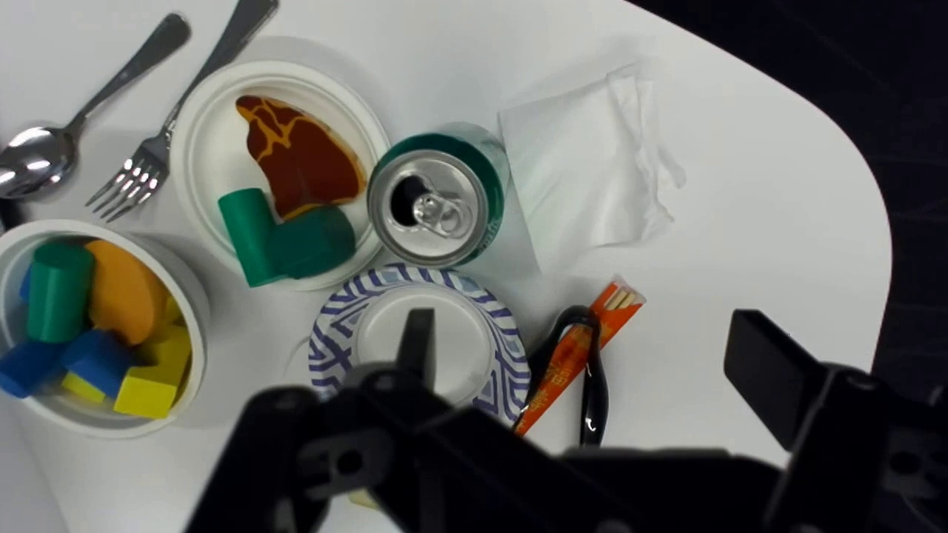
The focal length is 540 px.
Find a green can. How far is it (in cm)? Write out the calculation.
Position in the image: (439, 182)
Edges: (420, 135), (464, 262)
Apparent span = sqrt((464 - 420)^2 + (262 - 135)^2) = 134 px
Real span: about 6.1 cm
Distance from the camera = focal length * real span / apparent span = 540 * 6.1 / 134 = 24.6 cm
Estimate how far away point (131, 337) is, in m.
0.362
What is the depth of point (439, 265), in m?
0.250
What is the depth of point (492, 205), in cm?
24.7
